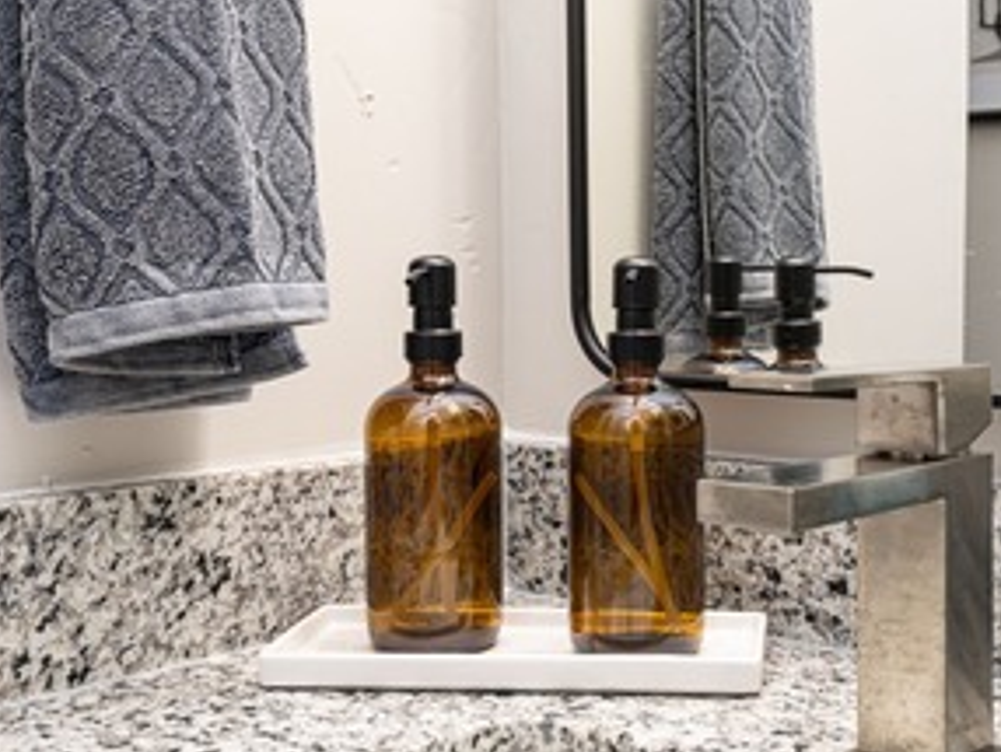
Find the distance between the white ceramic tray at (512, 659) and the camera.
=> Approximately 900 mm.
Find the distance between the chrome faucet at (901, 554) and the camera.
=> Approximately 783 mm.
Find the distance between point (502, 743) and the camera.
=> Approximately 856 mm.
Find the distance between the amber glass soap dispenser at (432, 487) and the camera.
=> Approximately 912 mm.
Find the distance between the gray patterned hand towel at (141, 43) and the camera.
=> Approximately 831 mm.
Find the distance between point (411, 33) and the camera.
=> Approximately 1083 mm.
